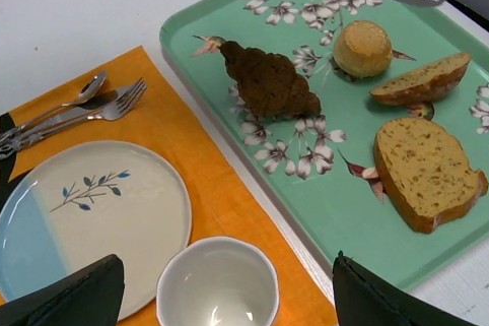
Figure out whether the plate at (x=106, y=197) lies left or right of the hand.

left

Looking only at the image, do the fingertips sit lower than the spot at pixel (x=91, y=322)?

no

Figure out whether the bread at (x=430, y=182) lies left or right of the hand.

right

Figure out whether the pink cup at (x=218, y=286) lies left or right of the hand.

left

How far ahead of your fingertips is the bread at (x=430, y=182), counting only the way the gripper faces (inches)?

~7.4 in

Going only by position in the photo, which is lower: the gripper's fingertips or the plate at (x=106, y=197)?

the gripper's fingertips

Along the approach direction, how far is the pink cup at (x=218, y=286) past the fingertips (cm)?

~8.7 cm

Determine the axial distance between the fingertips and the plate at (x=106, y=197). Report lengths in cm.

~20.5 cm

